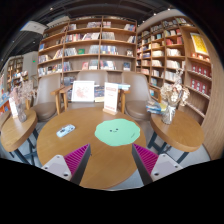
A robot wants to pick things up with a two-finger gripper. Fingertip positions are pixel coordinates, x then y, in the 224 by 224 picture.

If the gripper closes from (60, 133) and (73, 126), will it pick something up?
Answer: No

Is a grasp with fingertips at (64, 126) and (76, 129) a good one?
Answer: Yes

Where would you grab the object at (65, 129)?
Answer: [[61, 128], [69, 135]]

